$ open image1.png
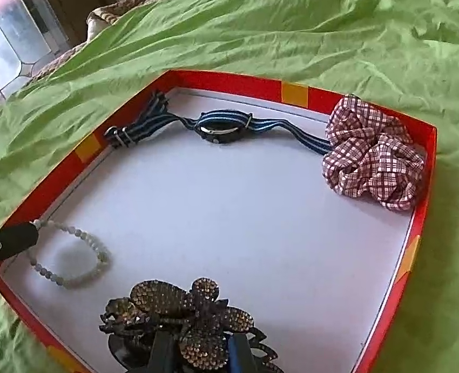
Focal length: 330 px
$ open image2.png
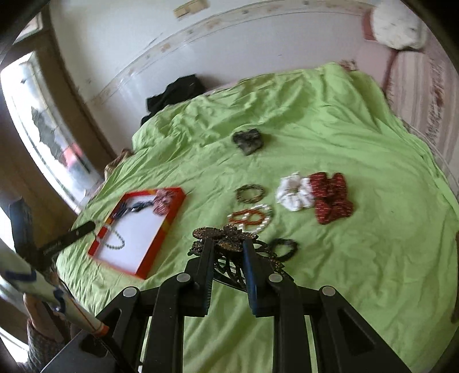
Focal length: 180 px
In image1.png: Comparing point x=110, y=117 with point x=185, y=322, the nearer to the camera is point x=185, y=322.
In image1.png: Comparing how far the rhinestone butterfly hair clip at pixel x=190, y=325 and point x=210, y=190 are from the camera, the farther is point x=210, y=190.
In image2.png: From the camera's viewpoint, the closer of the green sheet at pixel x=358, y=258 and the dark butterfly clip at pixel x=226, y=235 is the dark butterfly clip.
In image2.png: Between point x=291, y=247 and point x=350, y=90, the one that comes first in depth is point x=291, y=247.
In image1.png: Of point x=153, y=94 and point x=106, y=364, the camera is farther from point x=153, y=94.
